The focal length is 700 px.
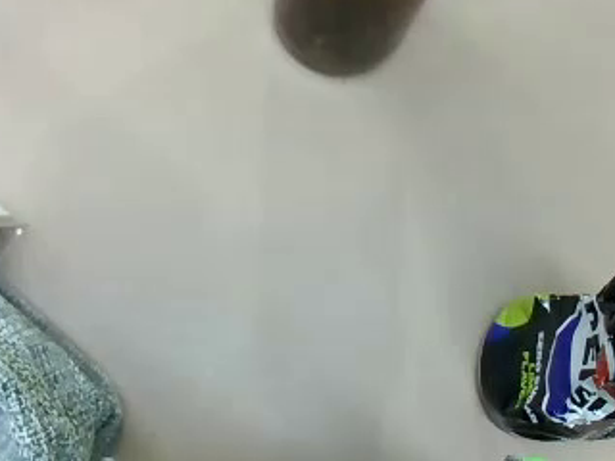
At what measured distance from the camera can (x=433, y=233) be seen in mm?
274

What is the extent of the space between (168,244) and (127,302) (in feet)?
0.086

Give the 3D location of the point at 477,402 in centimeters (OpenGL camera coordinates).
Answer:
(6.7, -6.6, -26.2)

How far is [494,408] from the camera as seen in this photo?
25.3cm

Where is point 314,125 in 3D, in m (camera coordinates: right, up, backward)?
(0.003, 0.042, -0.276)

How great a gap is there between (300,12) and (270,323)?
116mm

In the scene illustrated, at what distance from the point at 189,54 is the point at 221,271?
0.294 ft

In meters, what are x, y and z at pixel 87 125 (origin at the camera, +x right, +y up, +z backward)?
(-0.085, 0.042, -0.262)

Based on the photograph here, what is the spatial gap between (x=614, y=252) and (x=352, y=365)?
12.7 cm

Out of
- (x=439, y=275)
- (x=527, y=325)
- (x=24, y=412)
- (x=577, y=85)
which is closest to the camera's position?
(x=24, y=412)

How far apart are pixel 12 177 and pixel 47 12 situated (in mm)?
73

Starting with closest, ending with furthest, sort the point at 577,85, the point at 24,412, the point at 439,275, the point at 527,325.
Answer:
1. the point at 24,412
2. the point at 527,325
3. the point at 439,275
4. the point at 577,85

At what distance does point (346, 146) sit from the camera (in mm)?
277

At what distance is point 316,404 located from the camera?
25.2 centimetres

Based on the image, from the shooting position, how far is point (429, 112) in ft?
0.938

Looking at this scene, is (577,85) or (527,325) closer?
(527,325)

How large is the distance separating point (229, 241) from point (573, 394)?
5.29 inches

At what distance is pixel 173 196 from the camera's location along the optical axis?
26.1 cm

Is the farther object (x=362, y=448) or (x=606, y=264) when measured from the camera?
(x=606, y=264)

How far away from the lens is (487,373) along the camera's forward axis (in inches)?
10.15

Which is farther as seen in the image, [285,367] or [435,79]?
[435,79]

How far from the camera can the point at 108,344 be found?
0.805 ft

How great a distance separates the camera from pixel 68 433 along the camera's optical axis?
0.500ft
